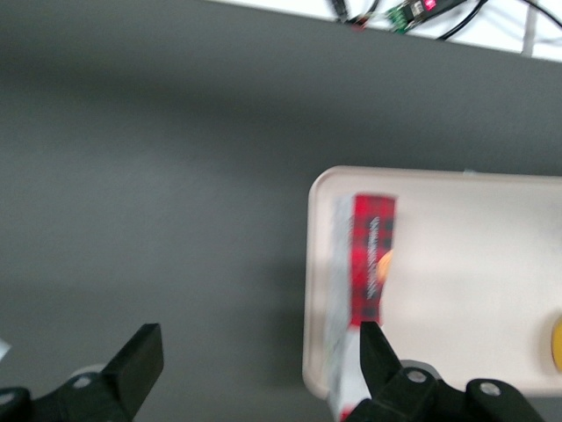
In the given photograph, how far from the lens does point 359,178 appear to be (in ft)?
1.324

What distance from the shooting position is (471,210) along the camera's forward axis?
0.416 metres

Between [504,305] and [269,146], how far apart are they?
351mm

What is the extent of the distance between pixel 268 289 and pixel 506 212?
12.15 inches

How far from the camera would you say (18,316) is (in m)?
0.374

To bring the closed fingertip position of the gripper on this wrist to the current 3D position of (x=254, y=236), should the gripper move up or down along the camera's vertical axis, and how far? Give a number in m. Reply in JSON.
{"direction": "up", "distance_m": 0.029}

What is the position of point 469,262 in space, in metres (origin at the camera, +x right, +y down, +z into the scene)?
(0.229, 0.057, 0.417)

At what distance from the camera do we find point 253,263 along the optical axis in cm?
39.6

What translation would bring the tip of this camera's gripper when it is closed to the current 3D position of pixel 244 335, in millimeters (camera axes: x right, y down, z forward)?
(-33, 87, 233)

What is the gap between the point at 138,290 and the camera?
1.264 ft

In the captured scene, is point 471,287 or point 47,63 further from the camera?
point 471,287

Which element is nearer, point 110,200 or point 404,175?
point 110,200

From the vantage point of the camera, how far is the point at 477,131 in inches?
16.46

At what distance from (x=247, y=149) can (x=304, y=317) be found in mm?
208

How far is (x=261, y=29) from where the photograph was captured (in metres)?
0.394

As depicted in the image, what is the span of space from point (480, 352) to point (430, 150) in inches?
10.10

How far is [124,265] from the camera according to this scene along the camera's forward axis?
0.384m

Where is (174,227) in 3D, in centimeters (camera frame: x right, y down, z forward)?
(-12.4, 1.3, 38.8)

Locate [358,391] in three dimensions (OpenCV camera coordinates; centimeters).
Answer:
(6.8, 16.0, 30.8)

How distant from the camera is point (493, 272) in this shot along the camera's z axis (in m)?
0.420

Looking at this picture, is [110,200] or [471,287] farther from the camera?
[471,287]

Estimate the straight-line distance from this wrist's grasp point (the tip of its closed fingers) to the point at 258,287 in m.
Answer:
0.236

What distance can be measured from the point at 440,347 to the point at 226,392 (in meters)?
0.264

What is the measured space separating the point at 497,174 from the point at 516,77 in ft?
0.402

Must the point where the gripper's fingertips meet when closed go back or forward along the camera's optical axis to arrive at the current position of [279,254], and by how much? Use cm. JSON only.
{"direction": "forward", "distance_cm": 23.5}
